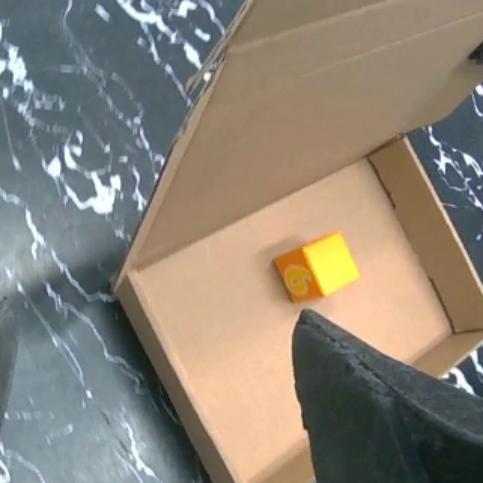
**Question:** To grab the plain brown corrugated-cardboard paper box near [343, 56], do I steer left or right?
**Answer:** right

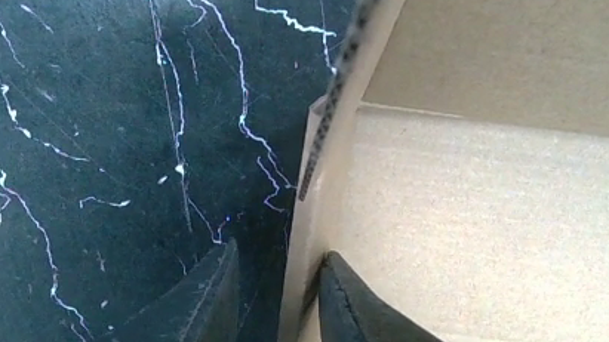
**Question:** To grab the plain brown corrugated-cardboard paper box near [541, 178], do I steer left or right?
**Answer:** right

